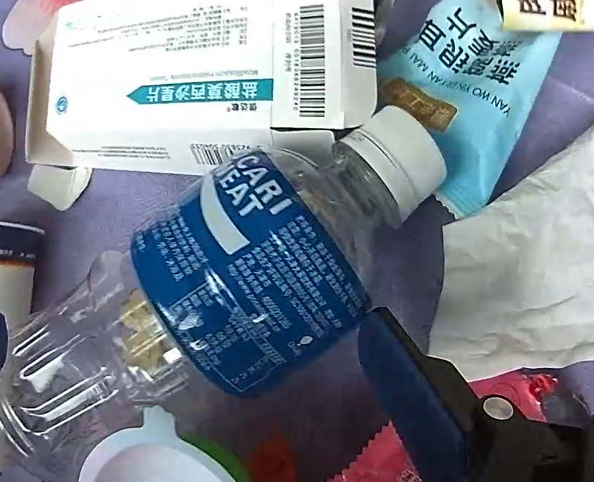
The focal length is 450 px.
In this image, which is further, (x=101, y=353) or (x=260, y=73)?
(x=260, y=73)

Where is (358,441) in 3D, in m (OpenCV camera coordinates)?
(0.026, 0.073, 0.155)

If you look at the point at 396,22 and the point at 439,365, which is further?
the point at 396,22

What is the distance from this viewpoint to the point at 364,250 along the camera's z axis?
121 mm

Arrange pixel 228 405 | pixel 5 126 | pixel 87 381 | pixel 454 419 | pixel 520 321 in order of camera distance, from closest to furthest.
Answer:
pixel 454 419 < pixel 87 381 < pixel 520 321 < pixel 228 405 < pixel 5 126

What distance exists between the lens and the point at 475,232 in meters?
0.143

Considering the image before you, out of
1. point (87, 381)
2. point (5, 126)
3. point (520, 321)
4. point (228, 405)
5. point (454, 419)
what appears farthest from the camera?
point (5, 126)

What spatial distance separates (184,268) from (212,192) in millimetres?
22

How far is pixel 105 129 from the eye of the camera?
16.8 centimetres

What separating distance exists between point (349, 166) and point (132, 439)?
0.312 feet

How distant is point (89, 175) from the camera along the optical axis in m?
0.190

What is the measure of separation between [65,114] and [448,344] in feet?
0.574

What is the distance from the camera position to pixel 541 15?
0.114 m

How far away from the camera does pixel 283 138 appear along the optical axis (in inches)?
5.72

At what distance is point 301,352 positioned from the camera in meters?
0.115

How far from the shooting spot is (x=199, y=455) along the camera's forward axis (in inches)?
3.95

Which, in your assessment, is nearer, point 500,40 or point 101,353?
point 101,353

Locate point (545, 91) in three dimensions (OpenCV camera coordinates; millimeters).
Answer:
(110, -57, 165)

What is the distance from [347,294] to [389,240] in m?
0.060

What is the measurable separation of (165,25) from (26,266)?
115mm

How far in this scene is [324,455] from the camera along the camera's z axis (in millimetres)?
156

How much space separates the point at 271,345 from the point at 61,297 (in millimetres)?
120

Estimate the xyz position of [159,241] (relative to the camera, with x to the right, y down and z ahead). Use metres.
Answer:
(-0.035, 0.000, 0.113)
